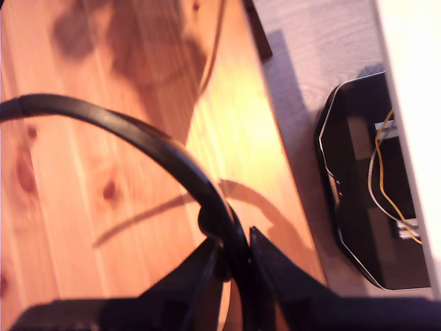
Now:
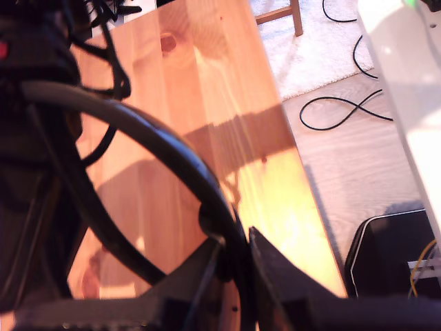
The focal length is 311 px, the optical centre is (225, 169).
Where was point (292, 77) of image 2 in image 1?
out of view
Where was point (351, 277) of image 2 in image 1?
[320, 144]
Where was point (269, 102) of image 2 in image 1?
out of view
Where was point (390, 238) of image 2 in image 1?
[359, 102]
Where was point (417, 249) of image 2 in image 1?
[386, 111]
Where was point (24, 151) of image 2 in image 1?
moved
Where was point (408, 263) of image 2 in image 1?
[375, 124]
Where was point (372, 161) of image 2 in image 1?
[349, 18]
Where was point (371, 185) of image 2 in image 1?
[345, 48]
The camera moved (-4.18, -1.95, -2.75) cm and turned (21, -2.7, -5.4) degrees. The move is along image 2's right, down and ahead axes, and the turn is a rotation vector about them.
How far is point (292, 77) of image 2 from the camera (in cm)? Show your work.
Same point in image 1: out of view, so can't triangulate
Depth by eye ≈ 113.2 cm
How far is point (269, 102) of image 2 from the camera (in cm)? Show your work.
Same point in image 1: out of view, so can't triangulate
Depth by eye ≈ 33.1 cm
